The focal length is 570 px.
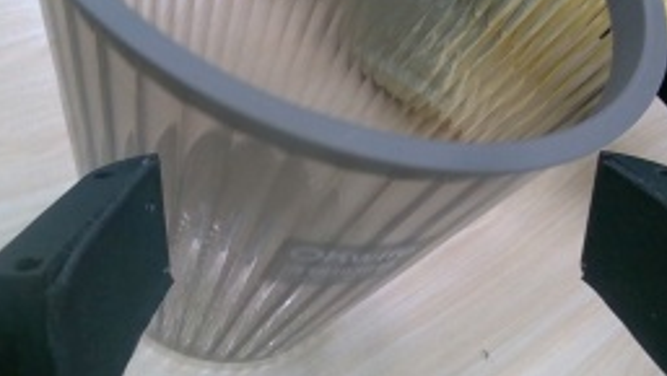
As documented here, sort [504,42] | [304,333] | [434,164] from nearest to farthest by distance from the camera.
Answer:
[434,164]
[504,42]
[304,333]

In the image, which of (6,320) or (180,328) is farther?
(180,328)

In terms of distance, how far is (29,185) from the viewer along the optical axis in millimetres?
347

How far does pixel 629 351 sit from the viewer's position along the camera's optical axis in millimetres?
439

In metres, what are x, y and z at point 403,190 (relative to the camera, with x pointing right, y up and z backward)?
(0.016, 0.000, -0.133)

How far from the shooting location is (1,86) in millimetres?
371

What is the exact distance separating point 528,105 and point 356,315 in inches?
8.30

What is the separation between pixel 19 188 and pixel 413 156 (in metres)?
0.308

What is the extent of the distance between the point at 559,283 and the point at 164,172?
1.252ft

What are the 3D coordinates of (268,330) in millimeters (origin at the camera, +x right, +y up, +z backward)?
(-30, -65, -263)

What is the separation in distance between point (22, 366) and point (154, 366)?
0.907 ft

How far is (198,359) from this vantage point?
32.3cm

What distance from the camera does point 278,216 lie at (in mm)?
151

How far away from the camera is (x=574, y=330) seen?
17.03 inches

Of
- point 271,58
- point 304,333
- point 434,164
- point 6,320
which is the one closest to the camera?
point 6,320

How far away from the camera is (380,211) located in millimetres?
145

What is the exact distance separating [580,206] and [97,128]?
1.464 feet

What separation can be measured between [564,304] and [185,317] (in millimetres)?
307

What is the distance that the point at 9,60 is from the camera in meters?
0.382

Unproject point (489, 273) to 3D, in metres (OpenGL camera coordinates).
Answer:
(0.117, -0.064, -0.432)

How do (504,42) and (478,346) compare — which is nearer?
(504,42)

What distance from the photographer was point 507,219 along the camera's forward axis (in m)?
0.465

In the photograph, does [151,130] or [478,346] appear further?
[478,346]
